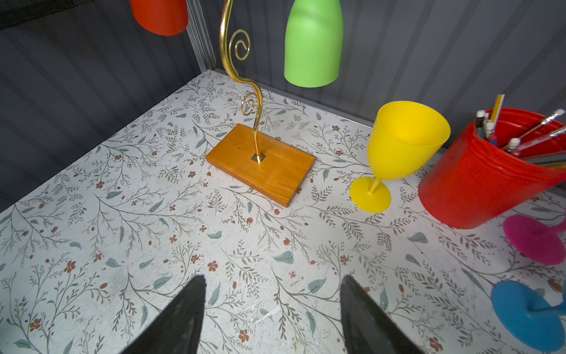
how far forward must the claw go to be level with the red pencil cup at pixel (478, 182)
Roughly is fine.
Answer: 17 cm
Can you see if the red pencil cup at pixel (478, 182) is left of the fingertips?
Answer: nope
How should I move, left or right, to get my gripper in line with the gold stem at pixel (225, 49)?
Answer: left
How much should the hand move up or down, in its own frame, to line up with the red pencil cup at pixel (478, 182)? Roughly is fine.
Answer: 4 cm down
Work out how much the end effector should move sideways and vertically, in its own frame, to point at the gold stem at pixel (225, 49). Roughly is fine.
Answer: 6 cm left; 10 cm up
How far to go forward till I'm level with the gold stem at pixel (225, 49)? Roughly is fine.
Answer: 23 cm
